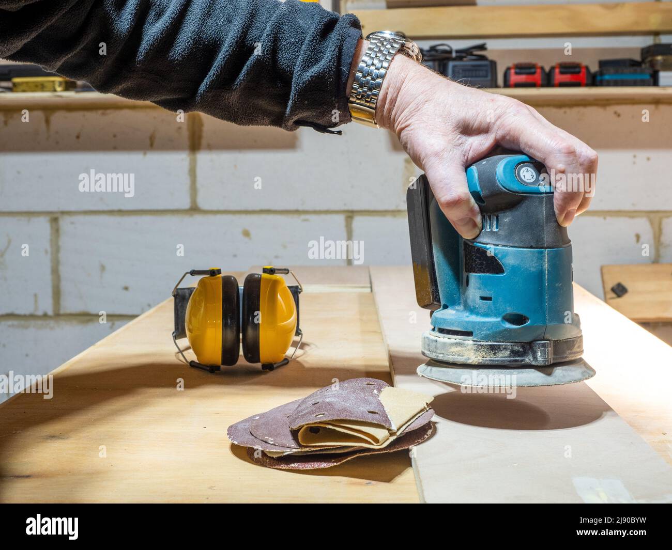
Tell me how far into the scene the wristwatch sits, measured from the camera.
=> 74.9 cm.
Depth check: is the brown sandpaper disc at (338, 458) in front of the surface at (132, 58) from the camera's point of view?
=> Yes.
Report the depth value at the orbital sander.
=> 68.0 cm.
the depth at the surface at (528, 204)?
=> 66.9 cm.
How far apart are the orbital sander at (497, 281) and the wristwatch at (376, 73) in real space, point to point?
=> 19.6 cm.
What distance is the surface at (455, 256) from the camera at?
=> 70.6 cm.
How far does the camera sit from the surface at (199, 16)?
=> 75.0 cm.
